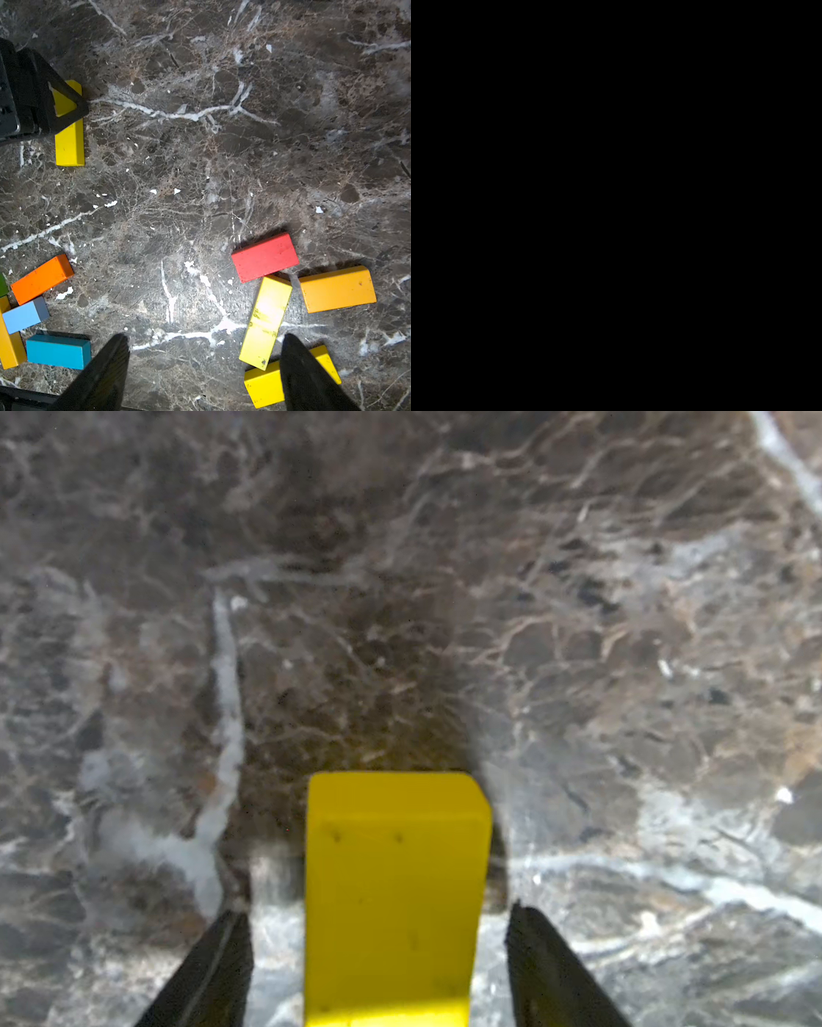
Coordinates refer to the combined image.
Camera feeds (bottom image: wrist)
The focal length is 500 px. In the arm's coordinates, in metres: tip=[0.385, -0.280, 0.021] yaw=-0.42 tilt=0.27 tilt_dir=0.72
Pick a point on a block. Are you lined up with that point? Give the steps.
Block: pixel (395, 911)
Spot straight below the gripper: (373, 930)
Error right in the image: about 0.002 m
Error up in the image: about 0.014 m
Image right, in the arm's axes = (cos(yaw), sin(yaw)) = (cos(-0.42), sin(-0.42)) = (0.913, -0.408)
Image up, in the arm's axes = (-sin(yaw), cos(yaw)) = (0.408, 0.913)
Move = error right * image right + error up * image up = 0.002 * (0.913, -0.408) + 0.014 * (0.408, 0.913) = (0.008, 0.012) m
Goal = tip + move = (0.385, -0.280) + (0.008, 0.012) = (0.393, -0.268) m
Distance to move = sqrt(0.008^2 + 0.012^2) = 0.014 m
Lined up (within 0.02 m)? 0.014 < 0.02, so yes
